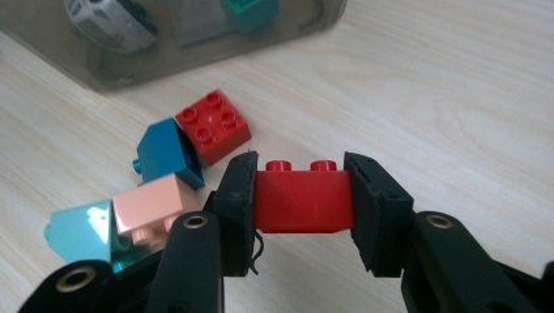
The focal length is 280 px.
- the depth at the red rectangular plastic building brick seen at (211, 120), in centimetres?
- 16.2 centimetres
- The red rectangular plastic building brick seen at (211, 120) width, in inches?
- 1.2 inches
